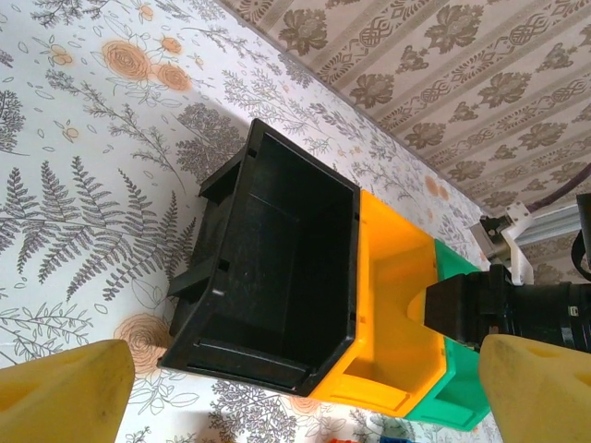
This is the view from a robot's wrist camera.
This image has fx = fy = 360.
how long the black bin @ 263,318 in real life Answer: 183 millimetres
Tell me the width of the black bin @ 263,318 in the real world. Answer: 129 millimetres
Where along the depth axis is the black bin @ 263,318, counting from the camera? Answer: 310 millimetres
